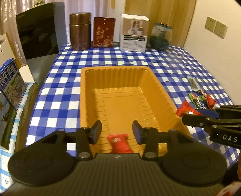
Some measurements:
### How far apart, point to point, are the brown canister near (80, 31) and the red candy packet near (120, 142), in millimeters? Return JSON.
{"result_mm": 503}

### How far apart, point to point, are the black appliance near (37, 31) and the orange plastic tray near (84, 96), in millimeters? Return JSON.
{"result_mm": 684}

### How far apart, point to point, are the red box near (104, 32) and point (155, 22), in millimeters? Return JSON.
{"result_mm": 350}

### How far apart, point to point, are point (36, 62) and the white carton near (134, 33), in millimeters? Return JSON.
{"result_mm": 722}

### How far apart, point to point, are point (82, 135) and point (140, 69), in millimeters? Return JSON.
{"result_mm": 301}

### How far apart, point to point, are point (32, 83) and point (120, 120), in millimeters? Return JSON.
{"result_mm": 833}

### How far is the orange plastic tray near (84, 96) from me, looking through this camera, in millimeters? Return JSON.
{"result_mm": 233}

### Tell me the distance from the viewpoint to the white carton near (134, 33). (in millimeters) Return JSON.
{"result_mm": 485}

